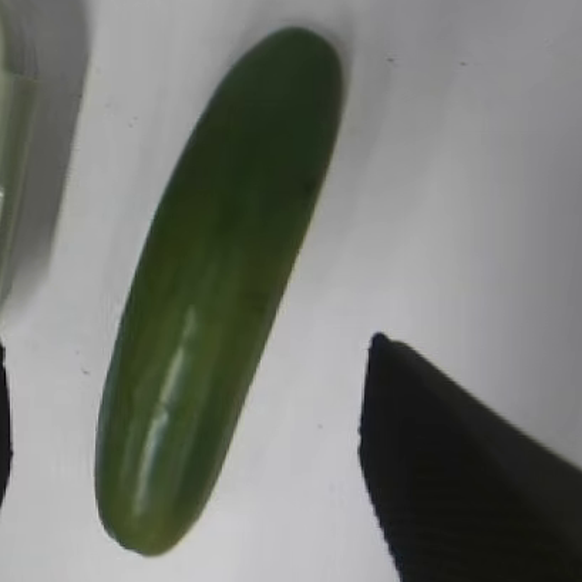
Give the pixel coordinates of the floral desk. can't see any floral desk
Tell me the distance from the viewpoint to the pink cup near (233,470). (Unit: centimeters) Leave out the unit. no pink cup in view
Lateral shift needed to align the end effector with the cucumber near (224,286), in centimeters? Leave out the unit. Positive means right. +1.4
